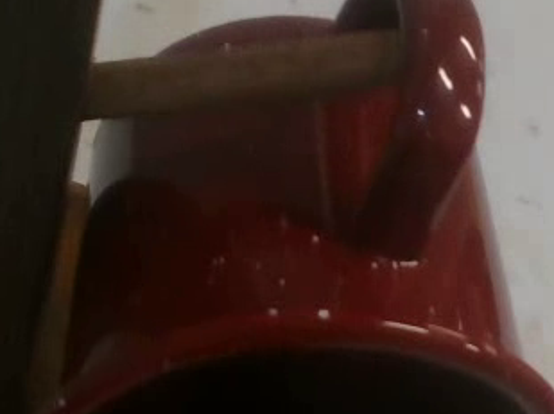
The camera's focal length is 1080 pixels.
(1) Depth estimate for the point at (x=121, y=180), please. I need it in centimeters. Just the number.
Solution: 21.1
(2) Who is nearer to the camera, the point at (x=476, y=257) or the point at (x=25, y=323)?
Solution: point at (x=476, y=257)
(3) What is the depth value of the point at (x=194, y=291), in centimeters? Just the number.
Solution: 17.6
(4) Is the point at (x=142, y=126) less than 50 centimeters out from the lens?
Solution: Yes
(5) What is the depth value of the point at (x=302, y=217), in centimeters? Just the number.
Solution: 18.4
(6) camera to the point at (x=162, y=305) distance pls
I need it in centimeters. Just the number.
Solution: 17.7
